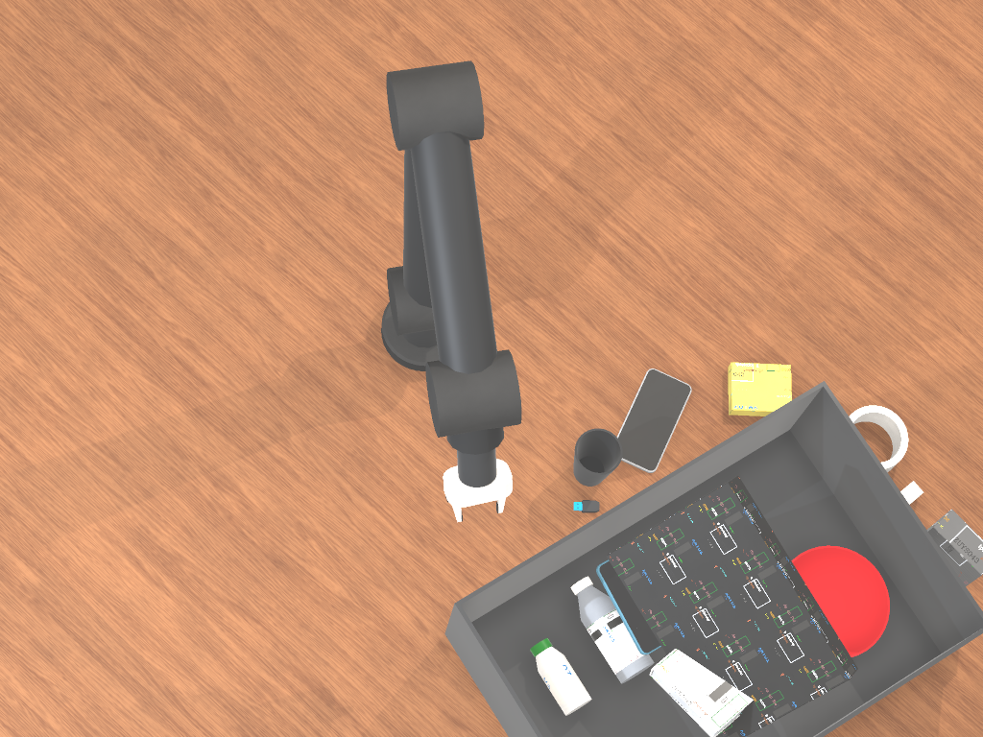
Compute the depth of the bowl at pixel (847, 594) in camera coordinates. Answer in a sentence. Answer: The z-distance from the camera to the bowl at pixel (847, 594) is 3.04 meters.
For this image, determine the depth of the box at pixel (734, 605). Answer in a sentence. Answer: In this image, the depth of the box at pixel (734, 605) is roughly 2.81 meters.
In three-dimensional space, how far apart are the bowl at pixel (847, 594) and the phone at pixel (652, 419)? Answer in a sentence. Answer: The distance from the bowl at pixel (847, 594) to the phone at pixel (652, 419) is 0.38 meters.
